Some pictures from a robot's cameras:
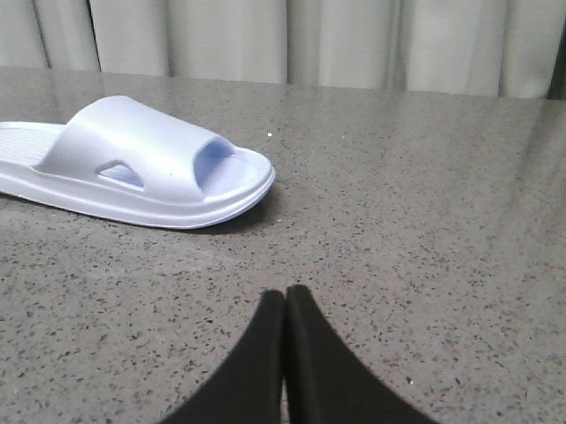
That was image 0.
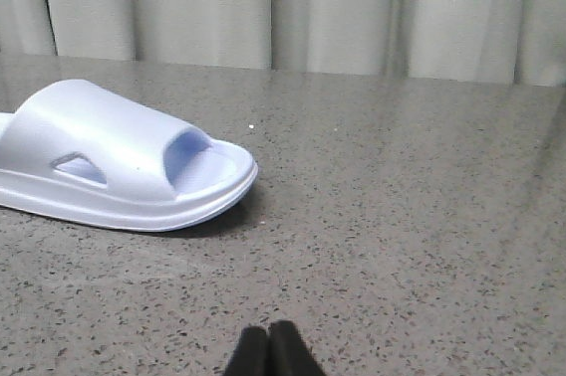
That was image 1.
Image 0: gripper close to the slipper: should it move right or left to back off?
right
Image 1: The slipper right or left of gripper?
left
